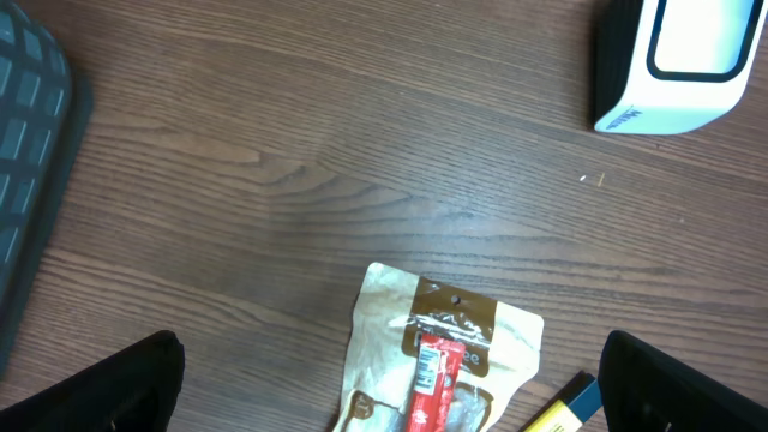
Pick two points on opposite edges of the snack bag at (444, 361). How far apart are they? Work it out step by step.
True span ≈ 15.1 cm
Edge pixels: (349, 346), (532, 376)
Apparent span = √((532 − 349)² + (376 − 346)²) = 185 px
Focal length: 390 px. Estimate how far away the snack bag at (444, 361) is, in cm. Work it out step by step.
Depth = focal length × true span ÷ apparent span = 390 × 15.1 ÷ 185 = 31.8 cm
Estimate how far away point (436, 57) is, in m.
0.337
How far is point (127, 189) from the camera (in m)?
0.324
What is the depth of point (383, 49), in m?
0.336
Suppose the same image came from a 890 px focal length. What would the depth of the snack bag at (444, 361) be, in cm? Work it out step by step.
Depth = focal length × true span ÷ apparent span = 890 × 15.1 ÷ 185 = 72.6 cm
